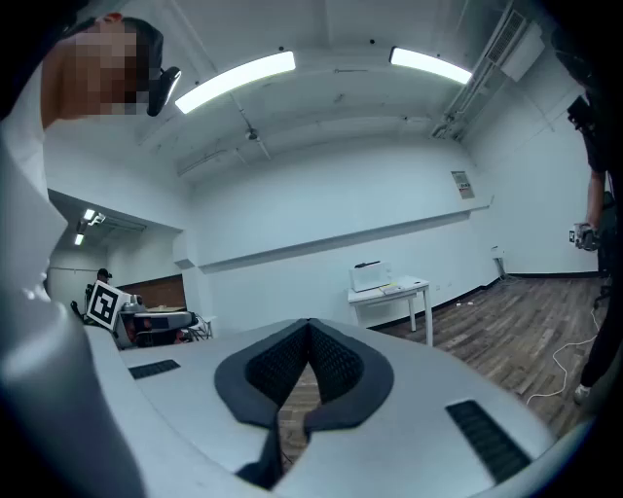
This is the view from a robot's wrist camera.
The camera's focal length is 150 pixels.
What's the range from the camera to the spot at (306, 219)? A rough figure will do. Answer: I'd estimate 207 centimeters.
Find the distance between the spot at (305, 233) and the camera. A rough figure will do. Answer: Looks like 205 centimeters.
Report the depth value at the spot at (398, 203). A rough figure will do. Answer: Approximately 195 centimeters.
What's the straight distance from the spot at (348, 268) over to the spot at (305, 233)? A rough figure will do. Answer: ~79 centimeters
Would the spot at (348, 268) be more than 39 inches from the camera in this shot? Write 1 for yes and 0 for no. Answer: 1
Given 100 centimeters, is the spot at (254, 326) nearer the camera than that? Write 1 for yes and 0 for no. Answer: 0
